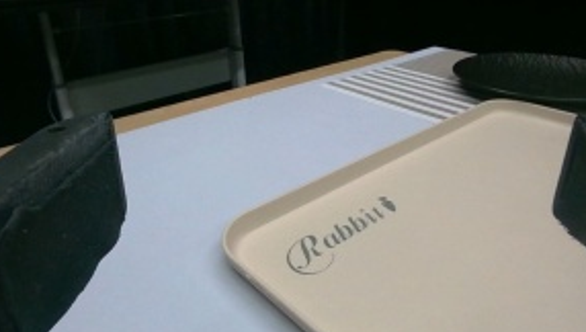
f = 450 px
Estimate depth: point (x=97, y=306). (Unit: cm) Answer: 25.6cm
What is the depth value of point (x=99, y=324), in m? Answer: 0.244m
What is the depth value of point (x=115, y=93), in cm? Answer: 171.1cm
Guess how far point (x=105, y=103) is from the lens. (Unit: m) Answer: 1.706m
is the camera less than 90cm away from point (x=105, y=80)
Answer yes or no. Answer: no
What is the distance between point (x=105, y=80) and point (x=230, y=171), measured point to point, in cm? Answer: 147.3cm
